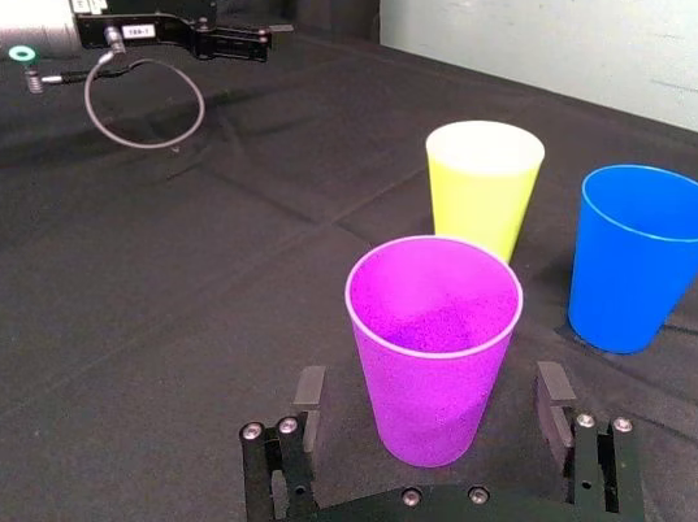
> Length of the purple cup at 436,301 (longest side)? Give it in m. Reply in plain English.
I'd guess 0.090 metres.
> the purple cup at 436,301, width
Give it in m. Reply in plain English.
Looks like 0.054 metres.
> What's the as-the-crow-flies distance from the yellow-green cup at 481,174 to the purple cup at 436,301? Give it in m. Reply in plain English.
Looks like 0.068 metres.
